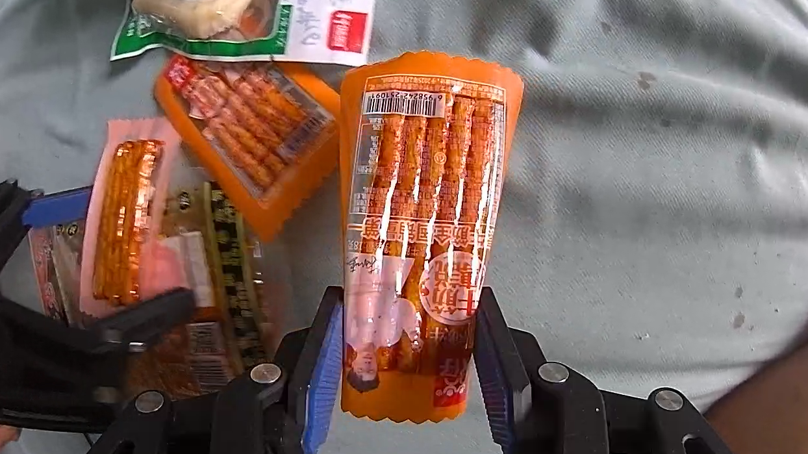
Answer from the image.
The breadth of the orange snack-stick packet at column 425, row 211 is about 1.5 inches.
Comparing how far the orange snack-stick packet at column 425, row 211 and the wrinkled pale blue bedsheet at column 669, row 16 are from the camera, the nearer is the orange snack-stick packet.
